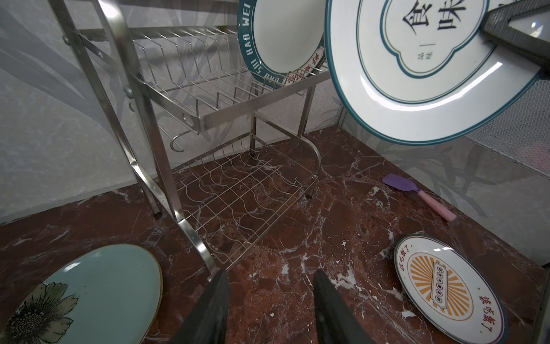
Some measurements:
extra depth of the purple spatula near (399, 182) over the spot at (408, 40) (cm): 44.5
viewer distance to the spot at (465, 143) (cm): 58.0
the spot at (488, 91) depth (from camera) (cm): 18.0
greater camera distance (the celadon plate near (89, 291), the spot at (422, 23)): celadon plate near (89, 291)
